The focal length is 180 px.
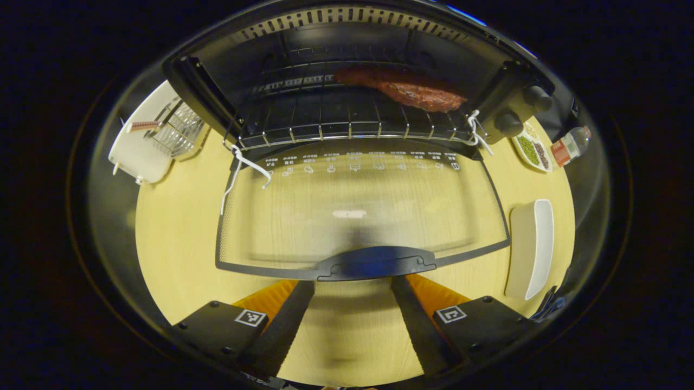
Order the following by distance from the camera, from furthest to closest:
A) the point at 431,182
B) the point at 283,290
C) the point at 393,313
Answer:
1. the point at 431,182
2. the point at 393,313
3. the point at 283,290

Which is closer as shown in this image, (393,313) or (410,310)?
(410,310)

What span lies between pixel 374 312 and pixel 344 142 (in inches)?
8.63

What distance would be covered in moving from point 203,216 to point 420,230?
10.90 inches

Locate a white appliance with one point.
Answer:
[143, 143]

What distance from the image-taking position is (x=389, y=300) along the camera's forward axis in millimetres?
147

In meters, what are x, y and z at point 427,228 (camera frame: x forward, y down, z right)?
(0.164, 0.034, 0.083)

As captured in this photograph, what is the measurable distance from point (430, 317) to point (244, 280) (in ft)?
0.63

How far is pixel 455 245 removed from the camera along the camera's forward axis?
15.7 cm

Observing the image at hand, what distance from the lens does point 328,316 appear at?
0.14m

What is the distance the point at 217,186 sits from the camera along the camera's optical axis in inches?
7.60

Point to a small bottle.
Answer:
(569, 144)

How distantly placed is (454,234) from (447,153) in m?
0.12

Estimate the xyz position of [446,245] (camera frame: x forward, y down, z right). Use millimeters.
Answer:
(157, 56, 105)

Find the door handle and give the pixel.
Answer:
(374, 264)

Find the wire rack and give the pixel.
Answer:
[347, 127]

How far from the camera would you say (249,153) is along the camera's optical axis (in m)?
0.16

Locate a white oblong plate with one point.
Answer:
(531, 249)

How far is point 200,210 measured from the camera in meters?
0.18

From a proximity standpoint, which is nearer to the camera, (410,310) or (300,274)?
(410,310)

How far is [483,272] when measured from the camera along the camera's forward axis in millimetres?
149

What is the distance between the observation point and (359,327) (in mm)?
137

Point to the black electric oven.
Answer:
(347,49)
